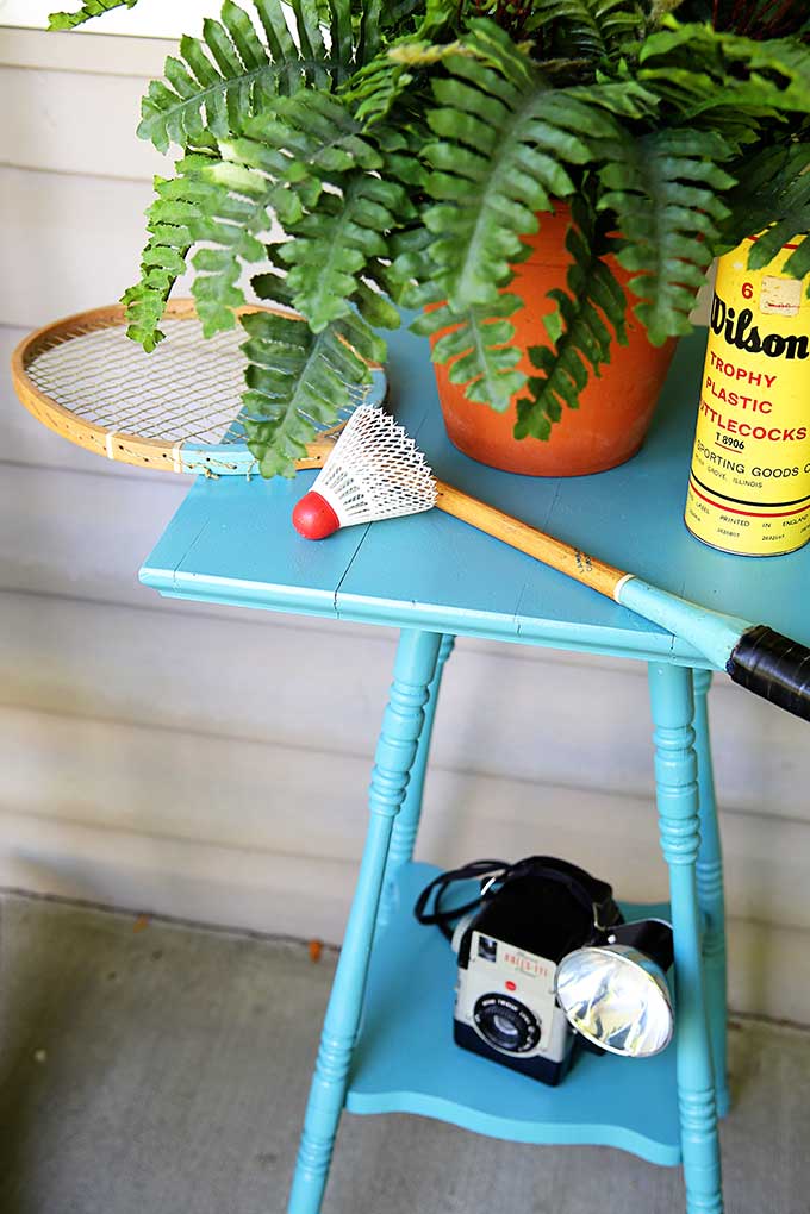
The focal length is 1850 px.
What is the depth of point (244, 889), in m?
1.778
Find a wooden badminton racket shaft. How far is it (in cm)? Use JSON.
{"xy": [528, 539], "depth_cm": 99.9}
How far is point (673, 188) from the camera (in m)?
0.858
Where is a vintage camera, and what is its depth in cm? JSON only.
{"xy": [519, 958], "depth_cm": 127.4}
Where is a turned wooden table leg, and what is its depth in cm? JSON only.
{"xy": [709, 893], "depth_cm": 142.4}
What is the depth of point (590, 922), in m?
1.273
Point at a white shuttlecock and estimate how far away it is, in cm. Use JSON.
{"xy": [367, 477], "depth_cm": 101.4}
